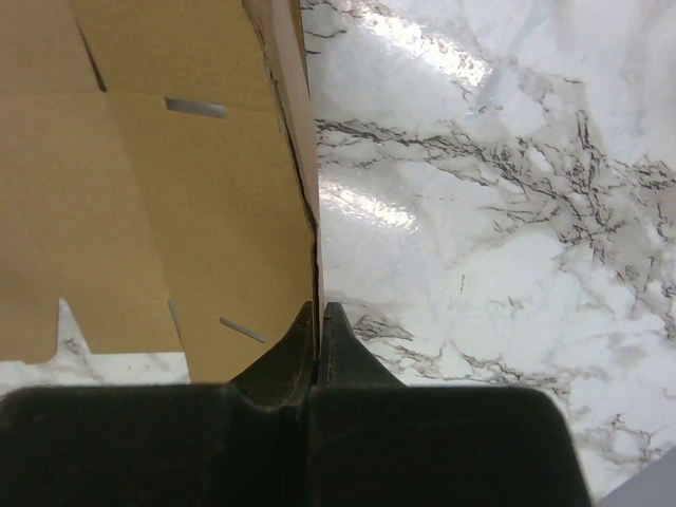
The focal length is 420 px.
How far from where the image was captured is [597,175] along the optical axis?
215 millimetres

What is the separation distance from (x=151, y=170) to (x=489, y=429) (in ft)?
0.605

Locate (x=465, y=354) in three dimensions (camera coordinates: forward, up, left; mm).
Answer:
(277, -66, -83)

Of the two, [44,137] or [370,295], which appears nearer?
[44,137]

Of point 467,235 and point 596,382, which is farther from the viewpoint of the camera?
point 596,382

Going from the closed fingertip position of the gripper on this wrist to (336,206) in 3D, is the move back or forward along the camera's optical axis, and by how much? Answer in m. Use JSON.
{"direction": "forward", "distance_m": 0.061}

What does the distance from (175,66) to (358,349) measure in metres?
0.121

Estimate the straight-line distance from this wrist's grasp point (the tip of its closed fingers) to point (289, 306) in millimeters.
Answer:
44

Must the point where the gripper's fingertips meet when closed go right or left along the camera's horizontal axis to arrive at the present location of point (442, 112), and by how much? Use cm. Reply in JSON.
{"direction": "right", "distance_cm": 5.3}

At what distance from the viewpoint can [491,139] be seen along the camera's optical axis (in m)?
0.199

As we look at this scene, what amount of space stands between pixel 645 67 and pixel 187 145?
0.207 metres

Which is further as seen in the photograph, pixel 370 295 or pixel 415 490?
pixel 370 295

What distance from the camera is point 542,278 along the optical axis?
0.813 ft

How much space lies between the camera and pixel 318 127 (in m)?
0.188

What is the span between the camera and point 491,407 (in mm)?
33

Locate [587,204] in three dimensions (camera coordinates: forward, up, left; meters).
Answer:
(0.223, 0.028, -0.134)

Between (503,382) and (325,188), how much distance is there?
0.197m

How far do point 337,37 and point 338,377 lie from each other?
0.144m

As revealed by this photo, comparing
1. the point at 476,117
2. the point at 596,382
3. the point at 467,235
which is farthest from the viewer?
the point at 596,382

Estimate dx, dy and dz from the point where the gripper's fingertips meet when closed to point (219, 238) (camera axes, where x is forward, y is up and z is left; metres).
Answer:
(0.039, 0.028, 0.049)

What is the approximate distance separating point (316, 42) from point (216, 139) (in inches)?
2.31

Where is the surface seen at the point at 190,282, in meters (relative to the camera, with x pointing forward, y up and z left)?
(0.213, -0.014, 0.077)

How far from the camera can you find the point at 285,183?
158 millimetres

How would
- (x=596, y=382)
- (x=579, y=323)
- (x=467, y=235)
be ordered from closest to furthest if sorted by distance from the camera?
(x=467, y=235) → (x=579, y=323) → (x=596, y=382)

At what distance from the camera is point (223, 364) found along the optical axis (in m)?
0.243

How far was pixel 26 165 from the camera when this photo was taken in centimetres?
18.3

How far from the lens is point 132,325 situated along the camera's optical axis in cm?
23.6
